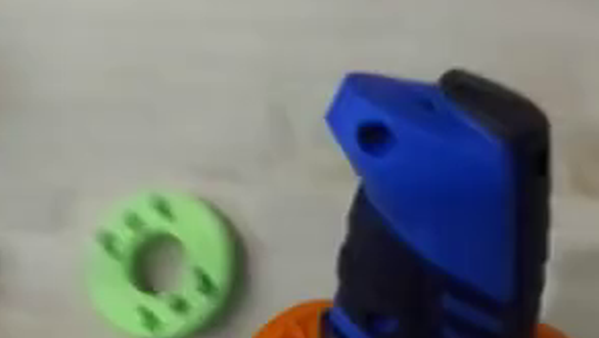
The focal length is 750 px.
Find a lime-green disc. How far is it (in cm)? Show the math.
Pixel: (164, 314)
Endpoints: (90, 267), (236, 267)
Size in the image = 236 - 90 = 146 px
Physical size: about 8.8 cm
Depth = focal length * physical size / size in the image = 750 * 8.8 / 146 = 45.2 cm
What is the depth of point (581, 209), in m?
0.42
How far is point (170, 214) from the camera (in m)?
0.45
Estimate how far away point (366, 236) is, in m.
0.16
